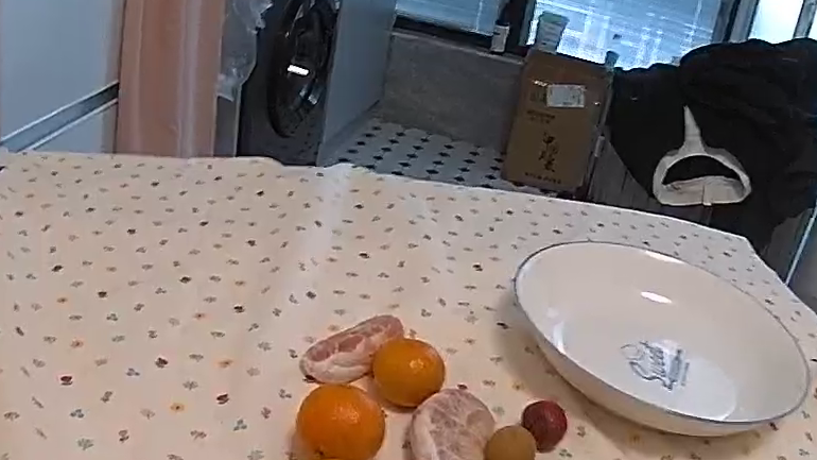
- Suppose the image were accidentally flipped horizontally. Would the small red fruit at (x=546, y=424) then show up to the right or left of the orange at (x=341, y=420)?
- Left
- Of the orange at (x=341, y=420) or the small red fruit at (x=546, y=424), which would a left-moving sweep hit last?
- The orange
